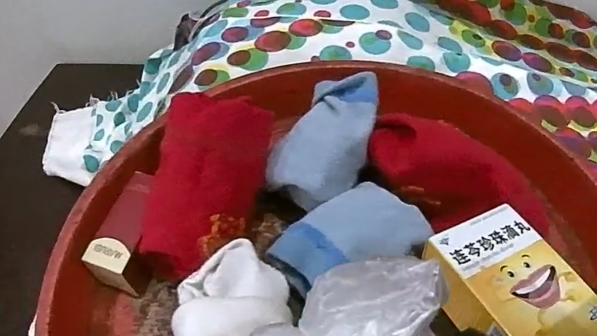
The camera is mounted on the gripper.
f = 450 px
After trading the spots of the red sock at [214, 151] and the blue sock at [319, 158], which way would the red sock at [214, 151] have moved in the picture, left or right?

right

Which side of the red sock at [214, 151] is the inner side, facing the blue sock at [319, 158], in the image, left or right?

right

